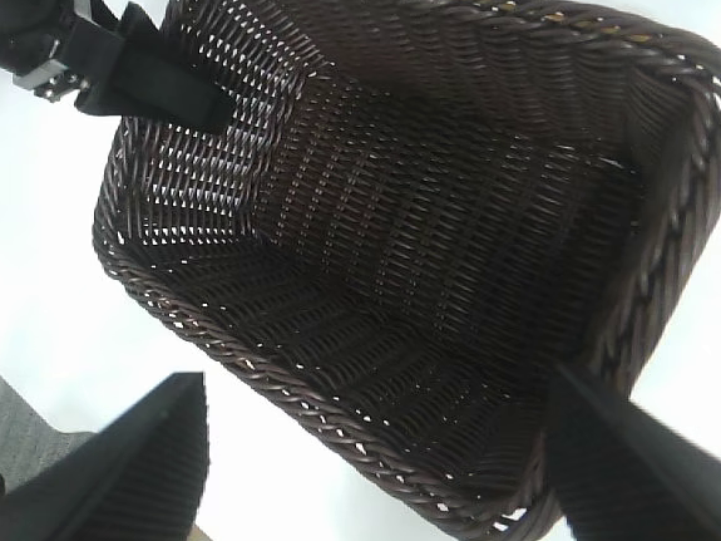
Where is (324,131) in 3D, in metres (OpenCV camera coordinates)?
(-0.023, -0.087, 0.400)

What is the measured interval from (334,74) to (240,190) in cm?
9.4

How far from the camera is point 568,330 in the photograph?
1.026 ft

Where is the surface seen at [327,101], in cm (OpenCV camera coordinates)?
(-2.1, -10.7, 40.2)

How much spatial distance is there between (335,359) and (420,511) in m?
0.092

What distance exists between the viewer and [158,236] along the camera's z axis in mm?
375

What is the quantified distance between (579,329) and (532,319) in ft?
0.075

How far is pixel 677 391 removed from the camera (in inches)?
11.62

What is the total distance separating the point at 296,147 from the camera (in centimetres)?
40.6

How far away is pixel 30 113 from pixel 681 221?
1.793ft

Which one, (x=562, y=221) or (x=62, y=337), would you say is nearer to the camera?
(x=562, y=221)

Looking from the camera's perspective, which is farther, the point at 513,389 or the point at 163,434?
the point at 513,389

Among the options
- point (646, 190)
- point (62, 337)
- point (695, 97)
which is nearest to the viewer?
point (695, 97)

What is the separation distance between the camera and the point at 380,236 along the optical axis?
0.369m

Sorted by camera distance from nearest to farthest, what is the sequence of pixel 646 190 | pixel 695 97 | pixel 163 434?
1. pixel 163 434
2. pixel 695 97
3. pixel 646 190

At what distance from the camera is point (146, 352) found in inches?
17.80

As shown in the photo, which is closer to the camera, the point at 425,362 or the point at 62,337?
the point at 425,362

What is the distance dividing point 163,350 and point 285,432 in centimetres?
11.5

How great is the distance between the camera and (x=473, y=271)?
13.40 inches

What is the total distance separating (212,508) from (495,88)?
0.295 metres

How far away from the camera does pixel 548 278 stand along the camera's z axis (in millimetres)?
323

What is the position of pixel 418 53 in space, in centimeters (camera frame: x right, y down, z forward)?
(2.8, -10.5, 30.8)

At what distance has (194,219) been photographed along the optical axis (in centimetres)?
39.1
